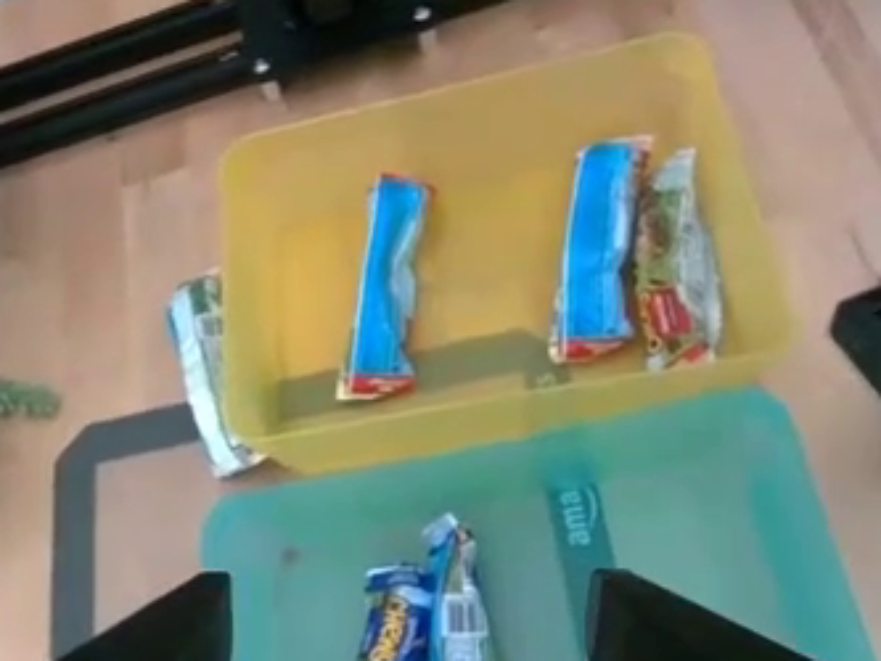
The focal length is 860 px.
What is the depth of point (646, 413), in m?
0.371
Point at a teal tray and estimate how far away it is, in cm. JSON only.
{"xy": [728, 530], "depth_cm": 39.6}
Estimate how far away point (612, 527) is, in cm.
41.0
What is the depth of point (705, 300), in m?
0.427
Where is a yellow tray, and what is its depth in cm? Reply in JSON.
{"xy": [276, 241], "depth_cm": 50.8}
